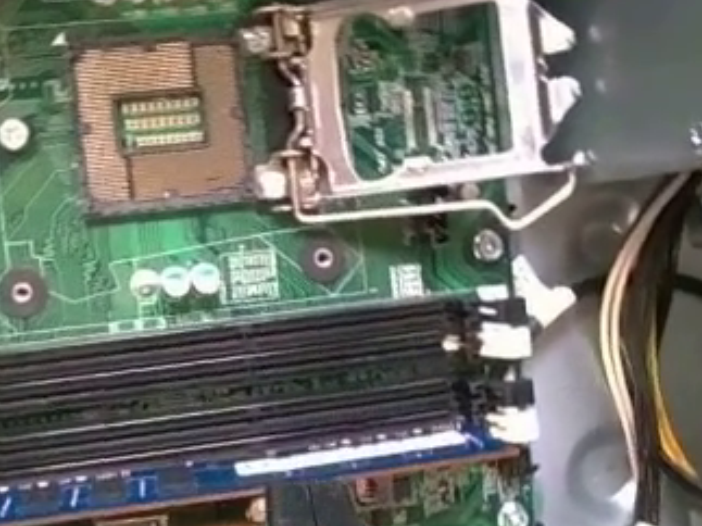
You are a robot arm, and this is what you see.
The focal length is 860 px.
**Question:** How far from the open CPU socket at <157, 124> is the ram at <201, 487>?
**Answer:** Estimated: 8.7cm.

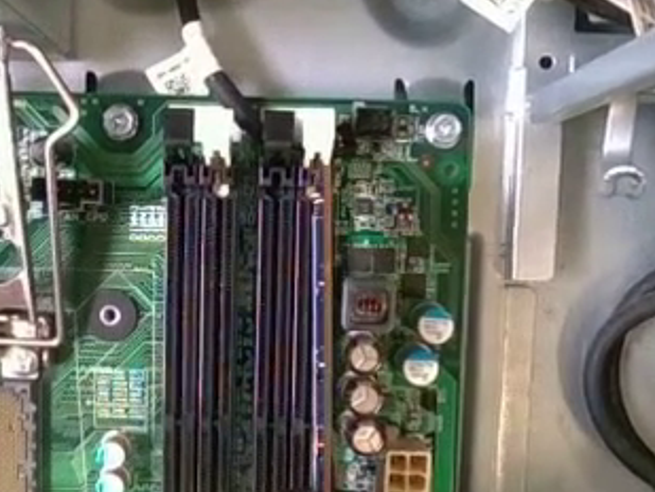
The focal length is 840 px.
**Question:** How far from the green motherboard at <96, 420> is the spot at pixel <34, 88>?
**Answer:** Estimated: 7.6cm.

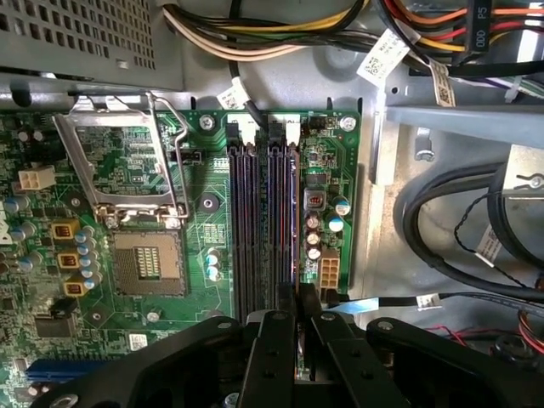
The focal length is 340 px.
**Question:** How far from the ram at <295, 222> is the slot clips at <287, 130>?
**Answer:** Estimated: 4.9cm.

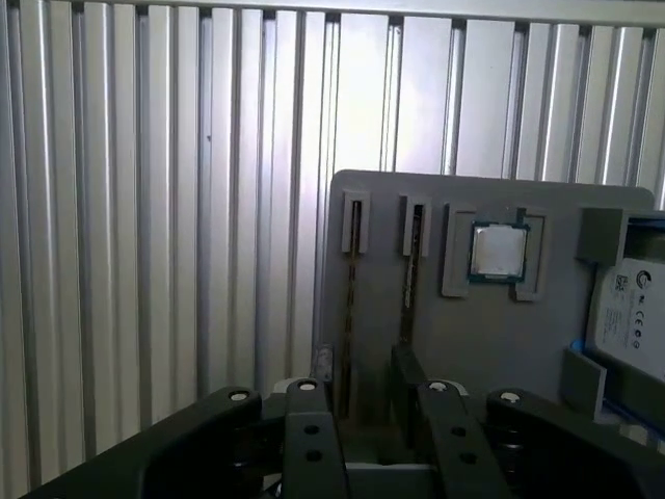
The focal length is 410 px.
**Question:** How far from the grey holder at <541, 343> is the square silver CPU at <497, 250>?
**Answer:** Estimated: 7.4cm.

